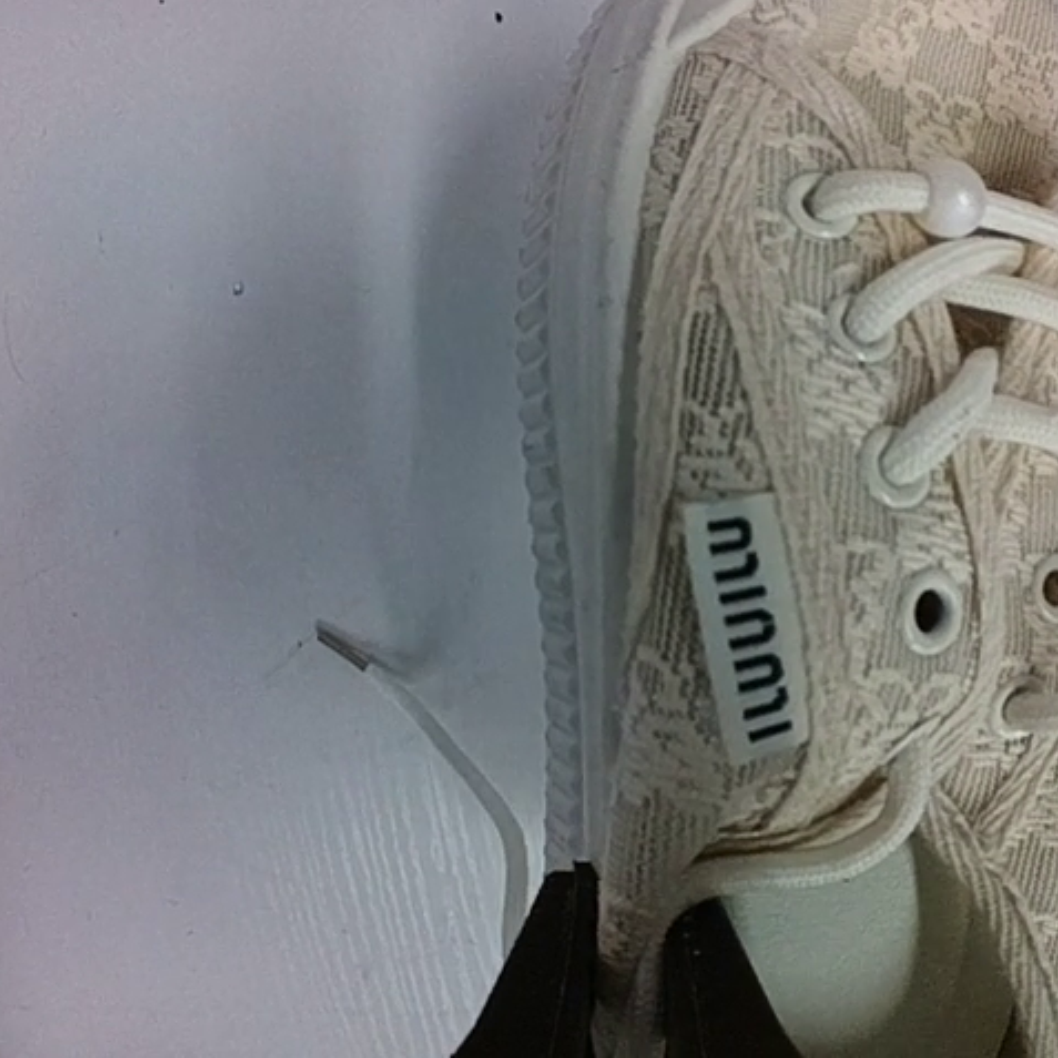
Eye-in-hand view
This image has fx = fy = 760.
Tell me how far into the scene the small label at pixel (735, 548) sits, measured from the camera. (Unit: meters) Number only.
0.072

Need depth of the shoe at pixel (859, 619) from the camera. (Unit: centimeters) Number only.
7.3

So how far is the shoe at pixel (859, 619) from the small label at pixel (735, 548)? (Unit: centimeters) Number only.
1.5

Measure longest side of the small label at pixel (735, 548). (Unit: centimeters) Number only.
2.5

